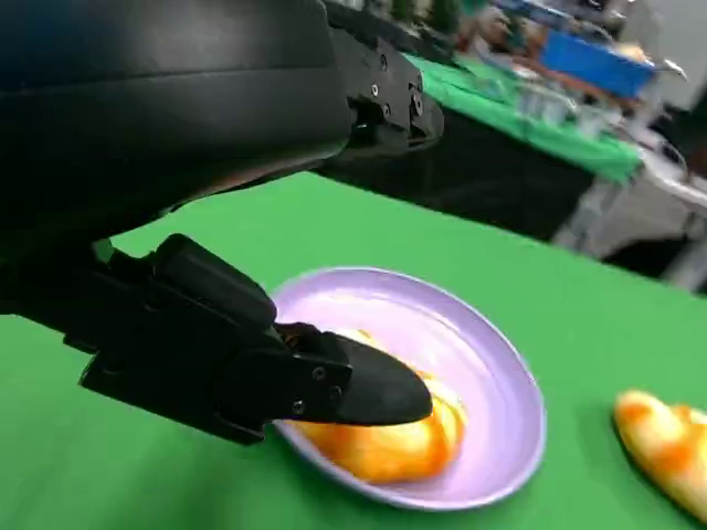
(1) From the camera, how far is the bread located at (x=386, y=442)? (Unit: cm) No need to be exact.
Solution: 22 cm
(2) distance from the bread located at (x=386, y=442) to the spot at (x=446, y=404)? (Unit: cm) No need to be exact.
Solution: 5 cm
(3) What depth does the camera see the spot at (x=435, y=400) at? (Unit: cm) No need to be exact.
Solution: 24 cm
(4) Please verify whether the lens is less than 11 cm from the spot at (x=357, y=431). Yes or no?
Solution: no
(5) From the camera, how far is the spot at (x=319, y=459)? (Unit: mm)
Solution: 208 mm
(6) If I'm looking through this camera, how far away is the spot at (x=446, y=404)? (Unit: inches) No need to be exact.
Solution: 10 in
